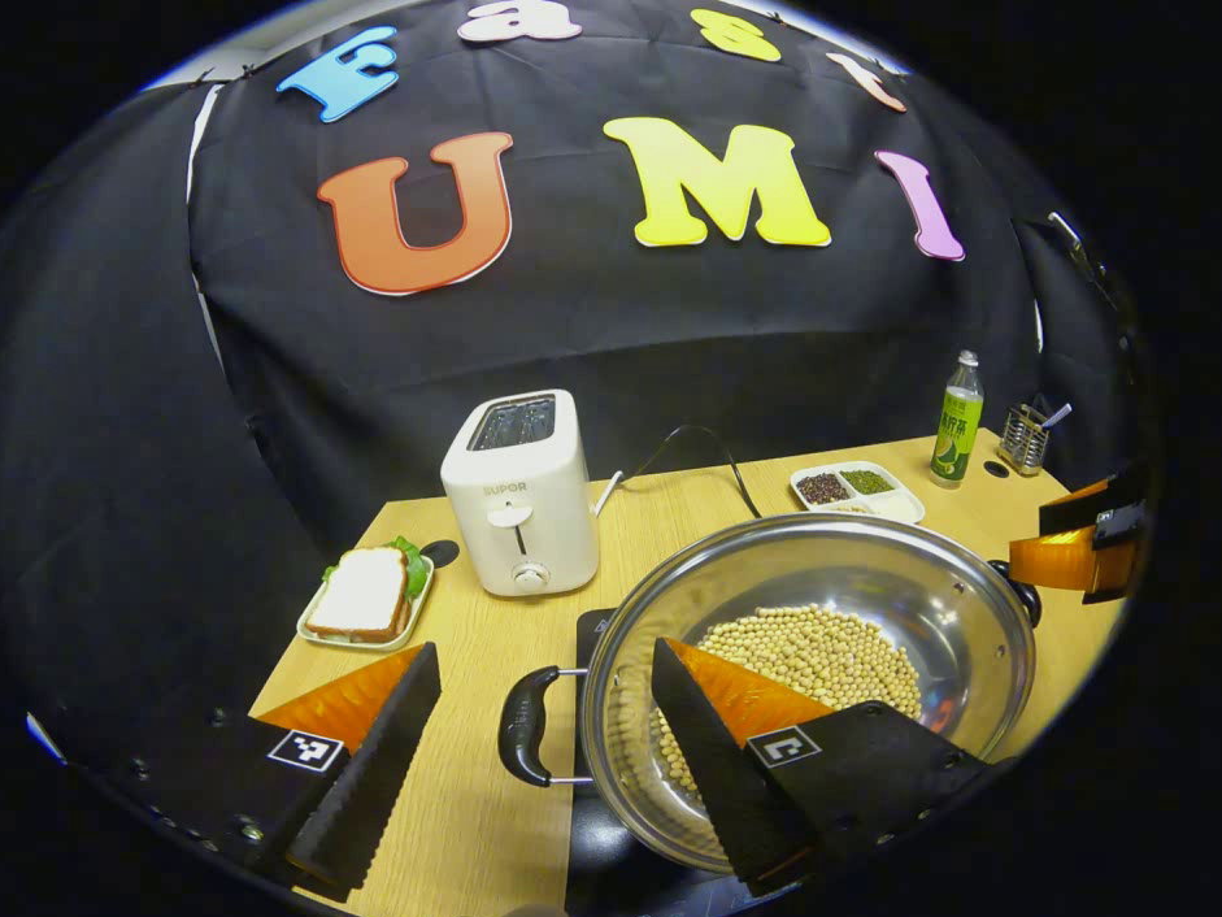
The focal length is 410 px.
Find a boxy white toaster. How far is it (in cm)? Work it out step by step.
Position in the image: (520, 502)
Edge pixels: (452, 508), (586, 485)
Span in the image = √((586 - 452)² + (508 - 485)²) = 136 px
True span ≈ 11.3 cm
Depth = focal length · true span / span in the image = 410 · 11.3 / 136 = 34.1 cm
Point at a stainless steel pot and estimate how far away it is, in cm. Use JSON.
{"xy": [817, 677], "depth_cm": 19.0}
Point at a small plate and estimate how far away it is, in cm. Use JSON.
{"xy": [381, 647], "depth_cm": 32.1}
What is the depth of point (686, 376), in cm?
56.6
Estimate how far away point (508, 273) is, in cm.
50.5
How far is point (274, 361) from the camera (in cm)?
55.2
